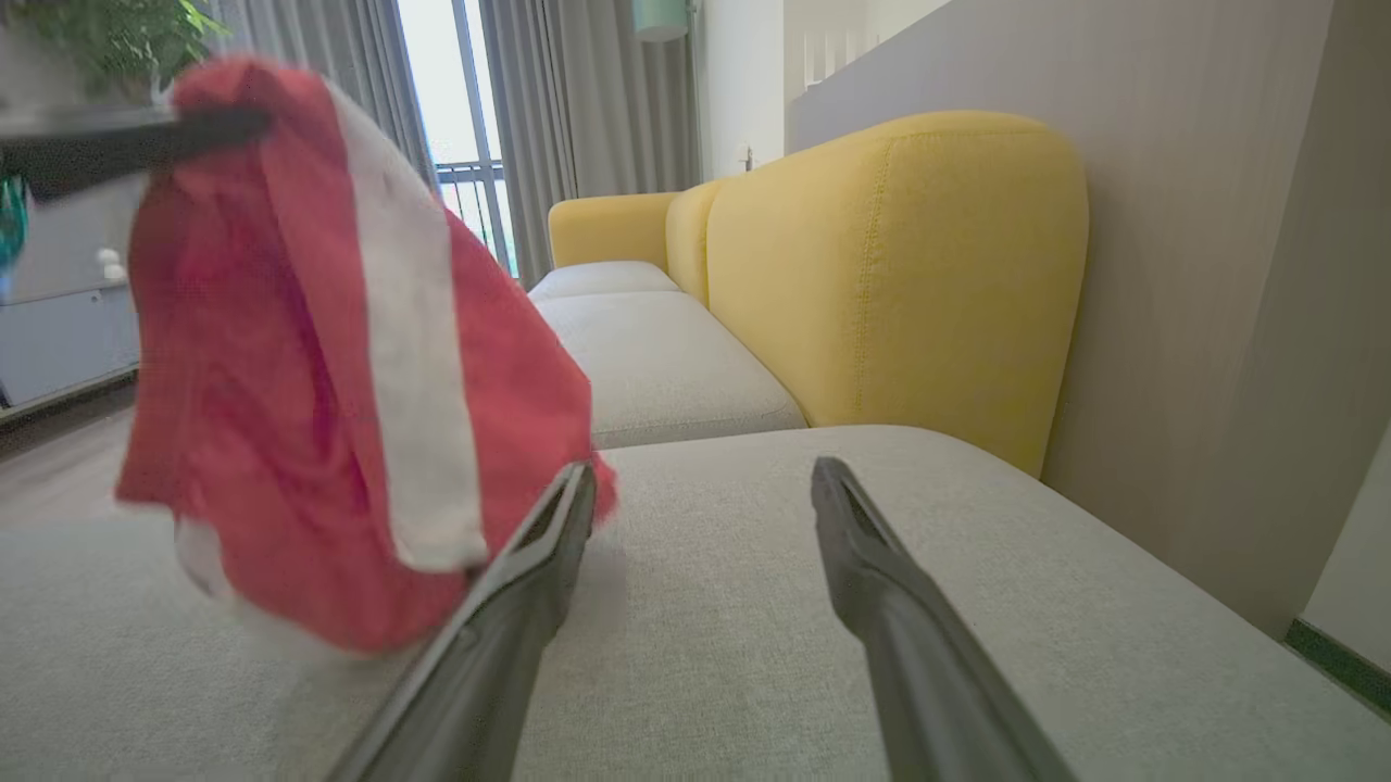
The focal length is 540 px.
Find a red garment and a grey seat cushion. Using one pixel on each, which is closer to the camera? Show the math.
Red garment: pixel (360, 432), depth ≈ 22.2 cm
Grey seat cushion: pixel (683, 383), depth ≈ 74.7 cm
Depths: 22.2 < 74.7
Closer to the camera: red garment
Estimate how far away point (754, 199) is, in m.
1.06
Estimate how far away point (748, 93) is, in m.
2.11
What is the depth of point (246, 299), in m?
0.20
